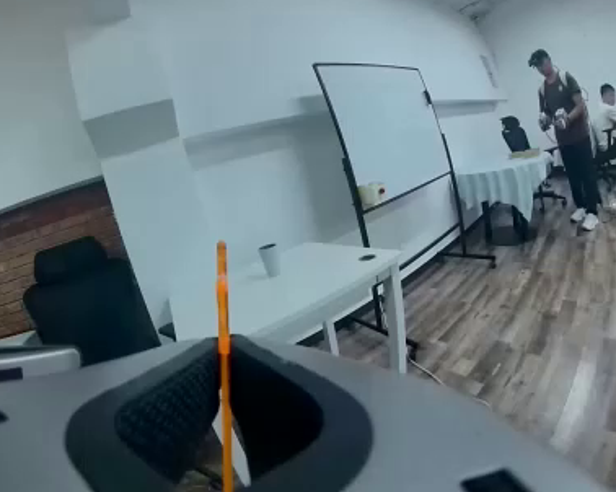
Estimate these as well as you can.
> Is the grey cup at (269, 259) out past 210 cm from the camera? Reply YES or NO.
NO
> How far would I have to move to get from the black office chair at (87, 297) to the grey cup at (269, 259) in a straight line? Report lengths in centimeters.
84.9 cm
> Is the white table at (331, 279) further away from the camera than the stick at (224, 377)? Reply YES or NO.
YES
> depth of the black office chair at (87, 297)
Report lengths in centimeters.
80.1 cm
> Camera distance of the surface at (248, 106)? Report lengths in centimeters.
118.6 cm
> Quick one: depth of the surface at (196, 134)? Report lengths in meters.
1.042 m
